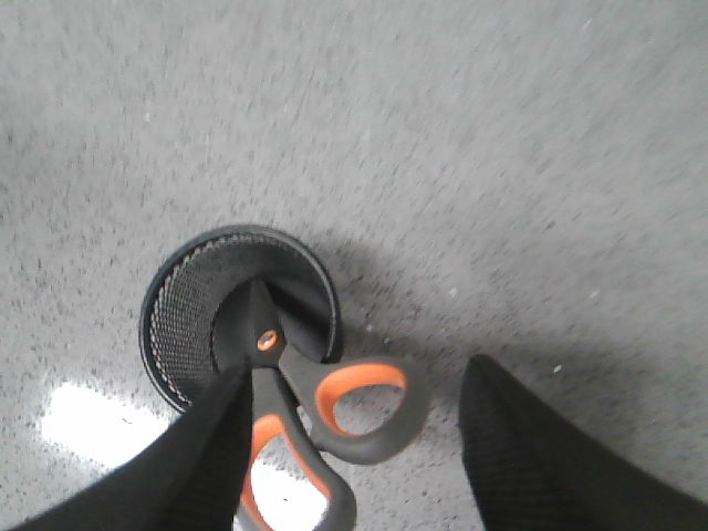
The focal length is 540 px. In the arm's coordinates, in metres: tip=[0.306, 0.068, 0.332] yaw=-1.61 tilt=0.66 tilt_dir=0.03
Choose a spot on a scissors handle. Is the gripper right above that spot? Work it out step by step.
Scissors handle: at (318, 384)
Spot straight below the gripper: (378, 415)
Error right in the picture ≈ -0.020 m
Error up in the picture ≈ 0.010 m
Picture right, in the arm's axes = (cos(yaw), sin(yaw)) = (cos(-1.61), sin(-1.61)) = (-0.039, -0.999)
Picture up, in the arm's axes = (-sin(yaw), cos(yaw)) = (0.999, -0.039)
Move = error right · picture right + error up · picture up = -0.020 · (-0.039, -0.999) + 0.010 · (0.999, -0.039) = (0.011, 0.020) m
Goal = tip + move = (0.306, 0.068) + (0.011, 0.020) = (0.317, 0.088) m
Length of the move = √(0.011² + 0.020²) = 0.023 m
Lined up (within 0.02 m)? 0.023 ≥ 0.02, so no
